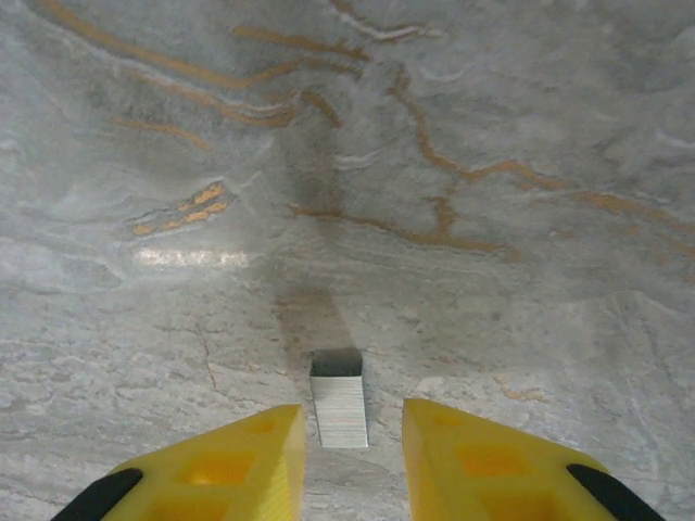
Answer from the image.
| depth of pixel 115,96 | 3.0 inches. |
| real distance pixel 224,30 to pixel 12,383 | 4.2 inches. |
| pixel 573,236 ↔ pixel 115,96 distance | 3.6 inches. |
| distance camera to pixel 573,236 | 3.3 inches. |
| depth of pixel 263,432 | 3.0 inches. |
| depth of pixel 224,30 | 2.7 inches. |
